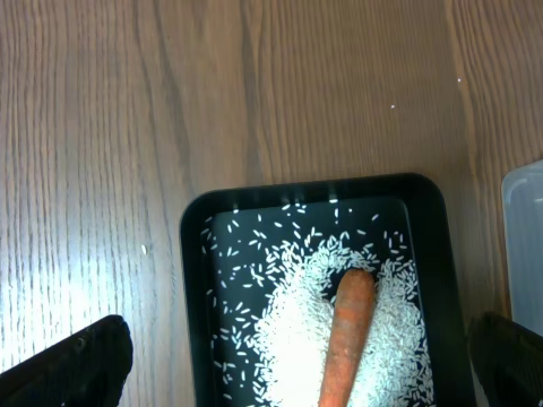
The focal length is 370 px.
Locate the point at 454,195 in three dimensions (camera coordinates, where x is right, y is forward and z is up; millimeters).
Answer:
(158, 307, 7)

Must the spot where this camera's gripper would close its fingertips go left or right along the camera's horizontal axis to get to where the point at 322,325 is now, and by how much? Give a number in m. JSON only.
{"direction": "right", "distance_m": 0.033}

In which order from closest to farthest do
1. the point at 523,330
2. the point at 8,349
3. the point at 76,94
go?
the point at 523,330 → the point at 8,349 → the point at 76,94

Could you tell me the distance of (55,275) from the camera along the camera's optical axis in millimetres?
267

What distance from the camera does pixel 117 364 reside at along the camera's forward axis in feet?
0.311

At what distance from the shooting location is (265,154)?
0.963 feet

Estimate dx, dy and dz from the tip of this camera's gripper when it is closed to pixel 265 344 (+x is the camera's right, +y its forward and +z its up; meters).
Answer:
(-0.010, 0.177, -0.070)

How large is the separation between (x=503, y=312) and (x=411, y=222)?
0.379 ft

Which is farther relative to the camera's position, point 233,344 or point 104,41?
point 104,41

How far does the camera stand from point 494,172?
314 mm

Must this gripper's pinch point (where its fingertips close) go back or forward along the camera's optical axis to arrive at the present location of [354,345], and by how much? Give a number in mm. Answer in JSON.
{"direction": "forward", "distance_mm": 161}

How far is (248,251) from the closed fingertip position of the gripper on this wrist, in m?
0.186

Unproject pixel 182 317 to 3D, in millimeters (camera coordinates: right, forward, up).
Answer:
(-64, 272, -83)

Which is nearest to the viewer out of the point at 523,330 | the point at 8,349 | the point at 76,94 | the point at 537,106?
the point at 523,330

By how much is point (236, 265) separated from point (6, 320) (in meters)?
0.159

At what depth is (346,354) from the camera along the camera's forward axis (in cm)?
25.3

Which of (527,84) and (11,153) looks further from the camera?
(527,84)

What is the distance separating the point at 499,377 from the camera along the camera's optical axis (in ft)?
0.247

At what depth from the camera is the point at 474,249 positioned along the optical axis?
11.91 inches

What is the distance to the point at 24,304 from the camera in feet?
0.862

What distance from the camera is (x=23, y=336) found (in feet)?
0.853

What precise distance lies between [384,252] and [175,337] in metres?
0.170

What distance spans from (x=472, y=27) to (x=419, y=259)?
0.227 metres

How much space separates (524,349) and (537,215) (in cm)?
25.6

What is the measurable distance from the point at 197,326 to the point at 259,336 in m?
0.048

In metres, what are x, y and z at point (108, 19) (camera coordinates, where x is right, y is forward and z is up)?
(-0.127, 0.295, 0.144)
